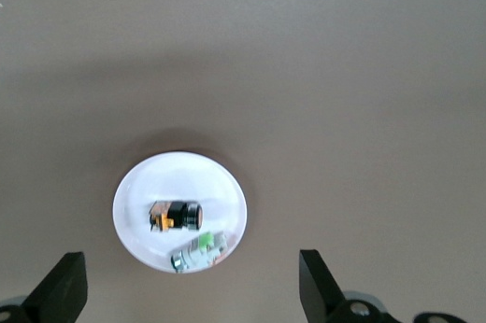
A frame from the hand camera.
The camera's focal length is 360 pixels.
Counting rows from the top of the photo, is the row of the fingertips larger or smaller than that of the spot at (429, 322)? smaller
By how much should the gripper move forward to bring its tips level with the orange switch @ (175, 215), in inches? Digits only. 12.1
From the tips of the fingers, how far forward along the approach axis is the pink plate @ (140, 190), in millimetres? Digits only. 334
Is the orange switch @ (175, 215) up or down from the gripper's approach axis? down
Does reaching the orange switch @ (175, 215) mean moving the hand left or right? left
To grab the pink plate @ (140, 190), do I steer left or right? left
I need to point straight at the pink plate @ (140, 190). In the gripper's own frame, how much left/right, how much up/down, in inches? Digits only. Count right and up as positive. [-3.6, -2.8]
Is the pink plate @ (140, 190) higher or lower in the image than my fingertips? higher
